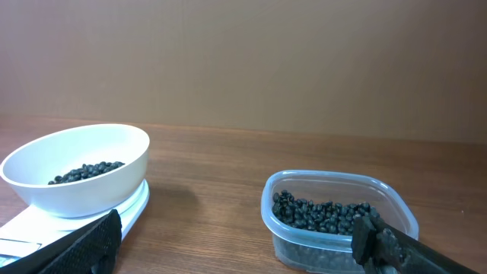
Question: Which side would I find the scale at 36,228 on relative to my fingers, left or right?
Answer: Left.

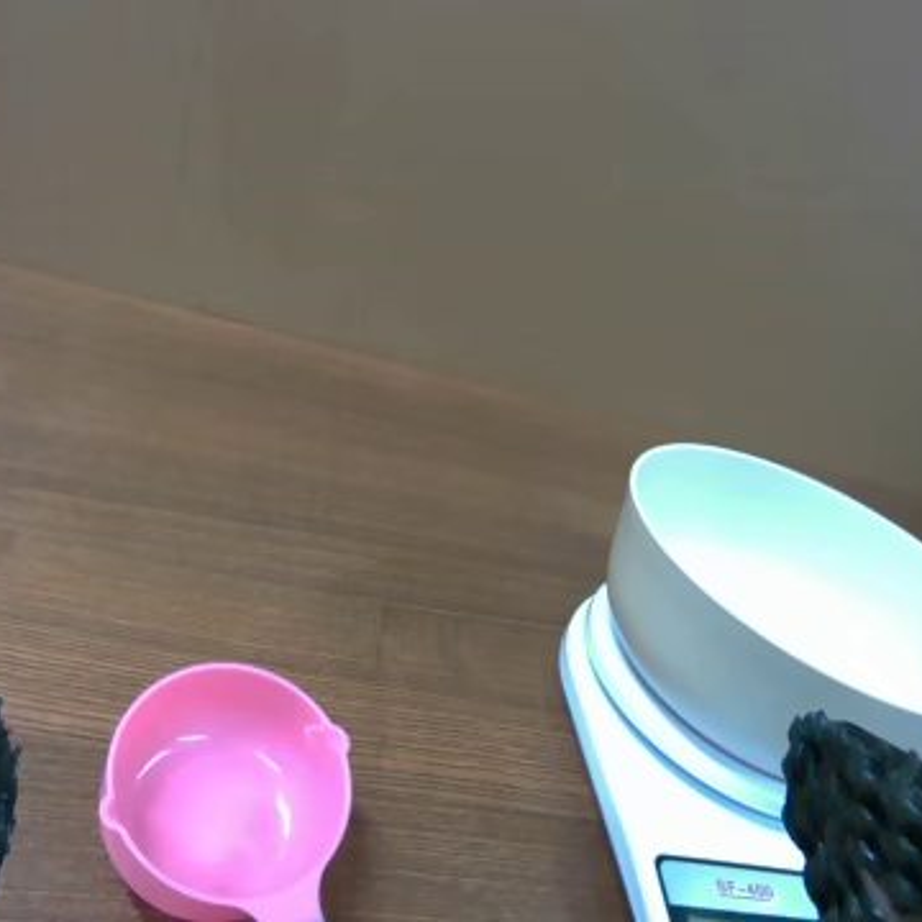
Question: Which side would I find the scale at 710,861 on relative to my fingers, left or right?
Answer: Right.

